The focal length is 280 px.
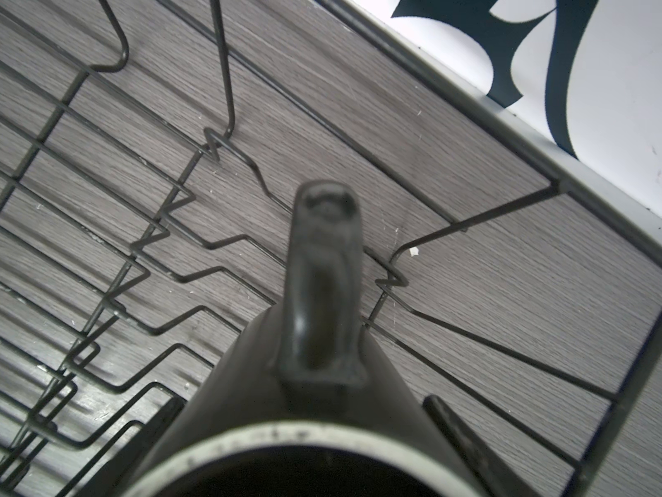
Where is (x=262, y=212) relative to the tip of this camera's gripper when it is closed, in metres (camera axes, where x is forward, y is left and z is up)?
(0.099, 0.041, 0.075)

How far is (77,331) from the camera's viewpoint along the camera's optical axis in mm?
167

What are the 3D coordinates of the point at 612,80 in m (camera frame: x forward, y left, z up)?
(0.199, -0.180, 0.101)

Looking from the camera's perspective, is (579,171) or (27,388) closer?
(27,388)

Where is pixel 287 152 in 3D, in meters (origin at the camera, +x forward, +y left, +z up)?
(0.199, 0.032, 0.065)

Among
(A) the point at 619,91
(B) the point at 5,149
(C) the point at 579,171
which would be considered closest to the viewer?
(B) the point at 5,149

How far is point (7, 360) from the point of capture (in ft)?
0.52

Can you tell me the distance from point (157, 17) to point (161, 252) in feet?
0.49

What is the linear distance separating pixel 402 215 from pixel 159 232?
0.17 metres

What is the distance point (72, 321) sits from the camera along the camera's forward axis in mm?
166

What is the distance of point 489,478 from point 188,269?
179 millimetres

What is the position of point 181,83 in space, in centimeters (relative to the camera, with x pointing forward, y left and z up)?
(18.2, 10.3, 10.5)

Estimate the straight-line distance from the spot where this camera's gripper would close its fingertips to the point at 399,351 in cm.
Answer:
13.9

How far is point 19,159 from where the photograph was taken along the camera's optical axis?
160 mm

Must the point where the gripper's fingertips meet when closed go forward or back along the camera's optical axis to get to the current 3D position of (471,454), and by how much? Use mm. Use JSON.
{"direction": "back", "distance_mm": 21}

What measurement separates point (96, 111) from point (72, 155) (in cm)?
3.1

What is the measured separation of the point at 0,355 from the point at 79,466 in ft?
0.28

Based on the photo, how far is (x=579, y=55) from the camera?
0.636ft

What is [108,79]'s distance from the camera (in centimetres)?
17.2

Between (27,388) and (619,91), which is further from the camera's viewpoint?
(619,91)

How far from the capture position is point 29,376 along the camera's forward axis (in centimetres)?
16.2

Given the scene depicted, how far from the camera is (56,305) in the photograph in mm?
164

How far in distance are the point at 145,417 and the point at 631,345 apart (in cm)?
38.6

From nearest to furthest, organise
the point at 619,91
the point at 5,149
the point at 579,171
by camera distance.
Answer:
the point at 5,149, the point at 619,91, the point at 579,171

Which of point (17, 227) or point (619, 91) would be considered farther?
point (619, 91)

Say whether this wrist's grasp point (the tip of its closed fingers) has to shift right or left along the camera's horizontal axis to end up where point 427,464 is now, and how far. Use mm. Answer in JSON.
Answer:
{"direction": "right", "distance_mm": 24}

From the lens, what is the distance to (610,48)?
7.25 inches
